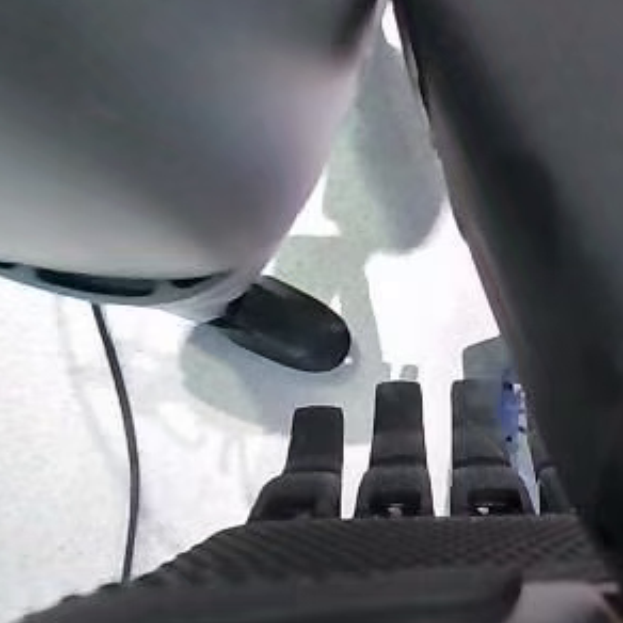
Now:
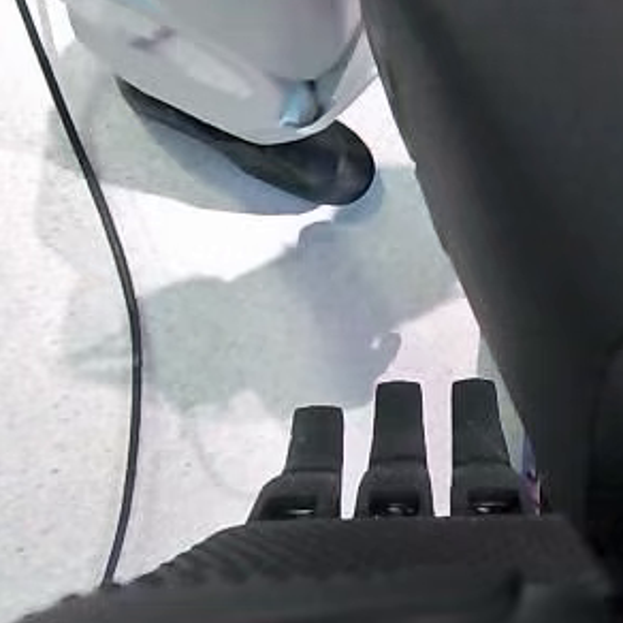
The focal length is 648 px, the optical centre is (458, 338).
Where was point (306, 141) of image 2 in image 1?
[290, 320]
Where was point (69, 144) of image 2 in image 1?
[91, 325]
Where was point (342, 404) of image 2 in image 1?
hidden
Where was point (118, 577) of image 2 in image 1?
out of view
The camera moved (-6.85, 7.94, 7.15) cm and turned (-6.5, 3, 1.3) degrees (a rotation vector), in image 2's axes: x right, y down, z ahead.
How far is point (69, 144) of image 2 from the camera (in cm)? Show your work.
Same point in image 1: (91, 325)
Lens distortion: small
With the camera's turn undone = (91, 325) rotated by (6.5, -3, -1.3) degrees = (40, 258)
Shift in y = 258 - 144 = 114 px
Pixels from centre = 258 - 338 = -80 px
Depth = (focal length · move down - pixels from centre · move ahead) / shift = (648 · 7.94 - (-80) · 7.15) / 114 = (5145.12 - (-572)) / 114 = 5717.12 / 114 = 50.2 cm
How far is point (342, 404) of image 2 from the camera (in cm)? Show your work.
Same point in image 1: hidden, so can't triangulate
Estimated depth ≈ 56.8 cm
